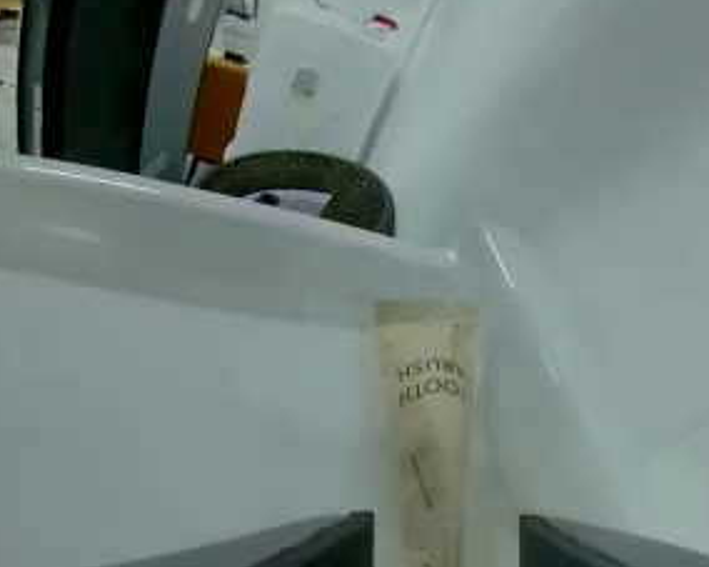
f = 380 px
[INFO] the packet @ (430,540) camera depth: 11.5 cm
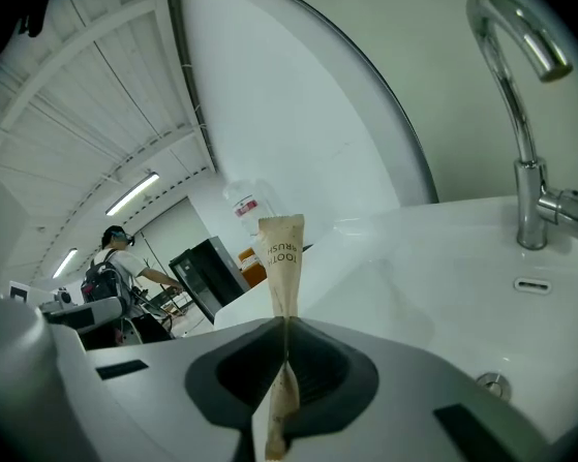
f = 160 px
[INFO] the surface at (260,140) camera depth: 76.6 cm
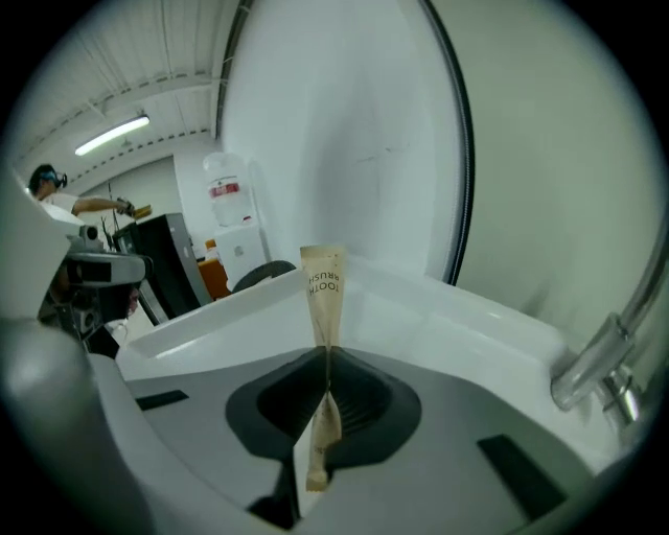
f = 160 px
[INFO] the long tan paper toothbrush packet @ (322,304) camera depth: 12.0 cm
